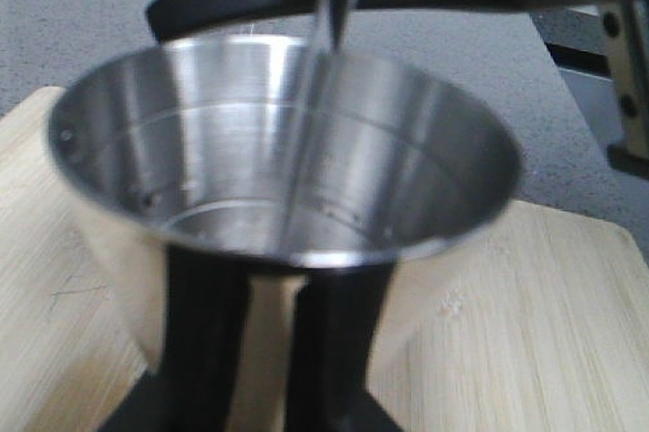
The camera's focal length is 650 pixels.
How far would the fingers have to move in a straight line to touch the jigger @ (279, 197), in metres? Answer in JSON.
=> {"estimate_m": 0.045}
